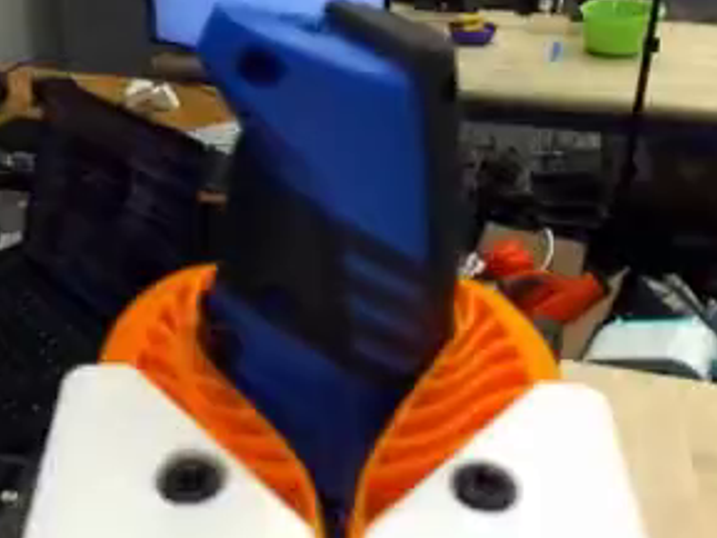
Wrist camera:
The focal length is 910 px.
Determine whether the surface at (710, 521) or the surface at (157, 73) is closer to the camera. The surface at (710, 521) sits closer.
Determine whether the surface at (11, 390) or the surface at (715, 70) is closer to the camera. The surface at (11, 390) sits closer.
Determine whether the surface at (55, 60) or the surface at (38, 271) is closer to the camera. The surface at (38, 271) sits closer.
